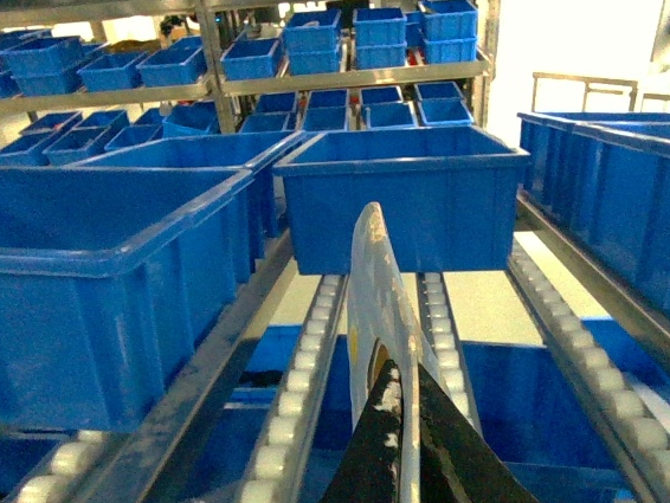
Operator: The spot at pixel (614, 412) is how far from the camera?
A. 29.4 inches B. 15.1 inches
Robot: B. 15.1 inches
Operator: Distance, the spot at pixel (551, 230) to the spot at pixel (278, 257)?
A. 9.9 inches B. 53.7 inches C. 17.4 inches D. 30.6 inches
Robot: C. 17.4 inches
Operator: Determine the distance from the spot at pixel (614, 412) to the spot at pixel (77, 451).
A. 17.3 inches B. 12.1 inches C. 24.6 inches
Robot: A. 17.3 inches
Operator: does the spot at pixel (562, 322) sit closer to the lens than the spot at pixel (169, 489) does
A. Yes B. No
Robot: B. No
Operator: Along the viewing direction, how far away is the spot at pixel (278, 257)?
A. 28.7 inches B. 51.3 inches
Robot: A. 28.7 inches
